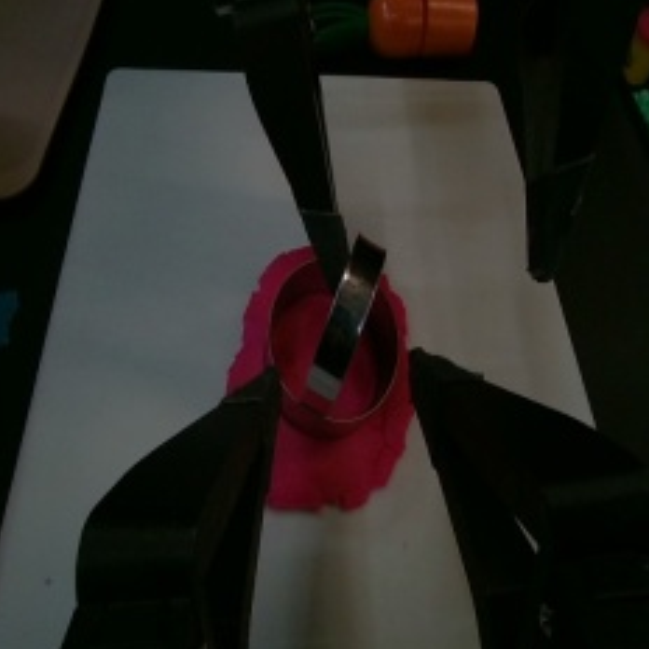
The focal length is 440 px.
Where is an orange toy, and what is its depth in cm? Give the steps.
Position in the image: (418, 15)
Endpoints: (370, 20), (476, 20)
Apparent size = 476 - 370 = 106 px
Real size ≈ 7.3 cm
Distance from the camera = focal length · real size / apparent size = 440 · 7.3 / 106 = 30.3 cm
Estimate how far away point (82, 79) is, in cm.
28.3
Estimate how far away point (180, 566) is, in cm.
6.9
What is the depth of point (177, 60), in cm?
30.0
